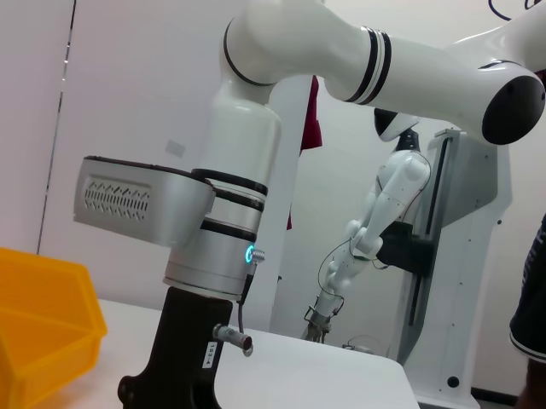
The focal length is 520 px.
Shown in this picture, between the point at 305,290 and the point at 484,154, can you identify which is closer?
the point at 484,154

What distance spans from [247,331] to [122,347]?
20.8 cm

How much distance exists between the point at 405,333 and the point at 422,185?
629 mm

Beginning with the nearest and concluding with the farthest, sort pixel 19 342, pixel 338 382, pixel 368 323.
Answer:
1. pixel 19 342
2. pixel 338 382
3. pixel 368 323

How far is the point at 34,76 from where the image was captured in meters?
0.792

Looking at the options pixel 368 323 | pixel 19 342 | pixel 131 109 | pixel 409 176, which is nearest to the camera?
pixel 19 342

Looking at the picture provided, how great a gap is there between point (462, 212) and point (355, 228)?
1.388 feet

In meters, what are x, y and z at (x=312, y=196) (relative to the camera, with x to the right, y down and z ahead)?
(0.219, -0.049, 2.503)

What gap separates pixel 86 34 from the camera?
0.861m

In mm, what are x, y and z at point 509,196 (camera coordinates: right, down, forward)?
(905, -38, 1958)

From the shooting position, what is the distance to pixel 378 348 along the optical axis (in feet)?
8.078

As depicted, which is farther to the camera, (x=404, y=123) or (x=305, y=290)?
(x=305, y=290)

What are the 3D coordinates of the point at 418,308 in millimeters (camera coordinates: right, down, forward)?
(590, 398, 2042)

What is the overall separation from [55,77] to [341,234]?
185.0 cm

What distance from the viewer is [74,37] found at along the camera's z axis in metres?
0.861

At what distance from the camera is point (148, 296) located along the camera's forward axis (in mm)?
865

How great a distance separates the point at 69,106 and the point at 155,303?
1.175 ft

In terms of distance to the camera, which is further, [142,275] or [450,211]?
[450,211]

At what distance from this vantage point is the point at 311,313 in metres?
2.191

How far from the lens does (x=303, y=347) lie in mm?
764

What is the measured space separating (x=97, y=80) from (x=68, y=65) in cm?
5.3

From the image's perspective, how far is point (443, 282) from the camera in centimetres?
197.8

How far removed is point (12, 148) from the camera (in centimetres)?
76.9
